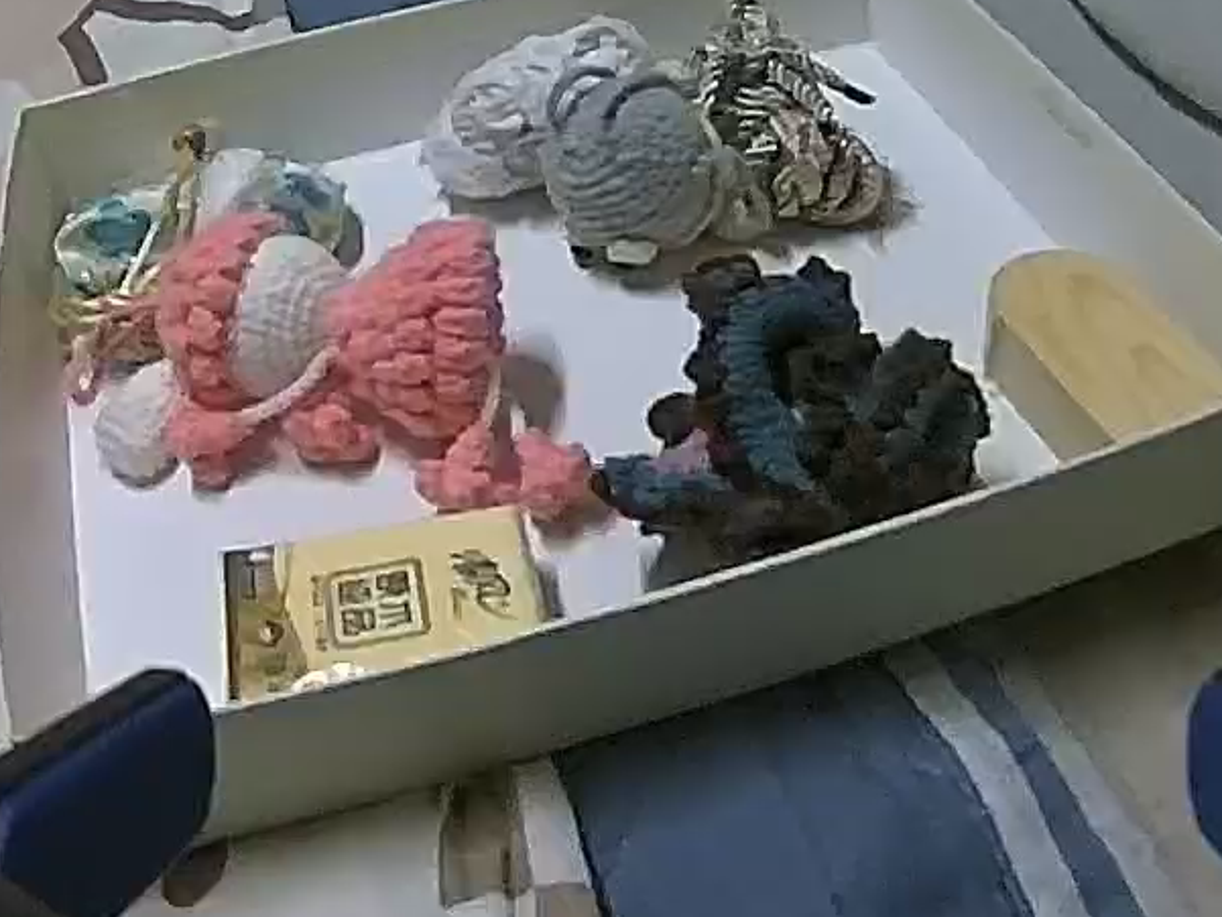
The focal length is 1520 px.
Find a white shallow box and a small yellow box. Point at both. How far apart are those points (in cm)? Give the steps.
White shallow box: at (1090, 484), depth ≈ 33.2 cm
Small yellow box: at (399, 606), depth ≈ 32.5 cm
Offset in the image plane ≈ 15.6 cm
Depth offset = 33.2 - 32.5 = 0.7 cm
Distance = √(offset in the image plane² + depth offset²) = √(15.6² + 0.7²) = 15.6 cm
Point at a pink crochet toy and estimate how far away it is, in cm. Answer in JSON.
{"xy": [358, 358], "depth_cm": 38.0}
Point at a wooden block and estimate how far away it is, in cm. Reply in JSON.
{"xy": [1101, 348], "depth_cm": 39.0}
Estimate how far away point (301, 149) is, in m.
0.501
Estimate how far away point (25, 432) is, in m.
0.369
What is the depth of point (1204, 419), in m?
0.336
